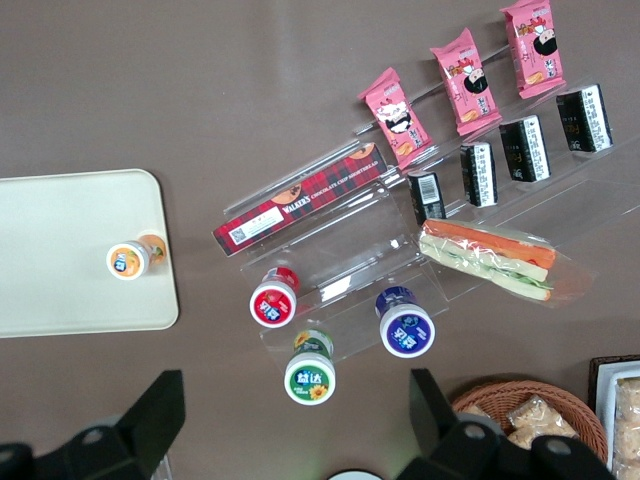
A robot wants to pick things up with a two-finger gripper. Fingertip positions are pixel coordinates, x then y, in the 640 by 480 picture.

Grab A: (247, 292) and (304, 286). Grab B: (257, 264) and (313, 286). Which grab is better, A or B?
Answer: A

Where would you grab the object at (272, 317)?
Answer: [[248, 286], [304, 308]]

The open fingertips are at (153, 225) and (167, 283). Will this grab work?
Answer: No

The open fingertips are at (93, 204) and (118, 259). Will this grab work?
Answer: No

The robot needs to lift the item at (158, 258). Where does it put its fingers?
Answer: [[123, 234], [149, 277]]

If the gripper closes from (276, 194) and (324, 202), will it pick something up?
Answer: No

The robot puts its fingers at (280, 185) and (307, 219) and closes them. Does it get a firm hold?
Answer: Yes

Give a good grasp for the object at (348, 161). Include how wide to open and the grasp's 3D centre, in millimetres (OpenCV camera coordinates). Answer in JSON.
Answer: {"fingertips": [[288, 177], [311, 219]], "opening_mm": 65, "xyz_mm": [-32, -56, 520]}

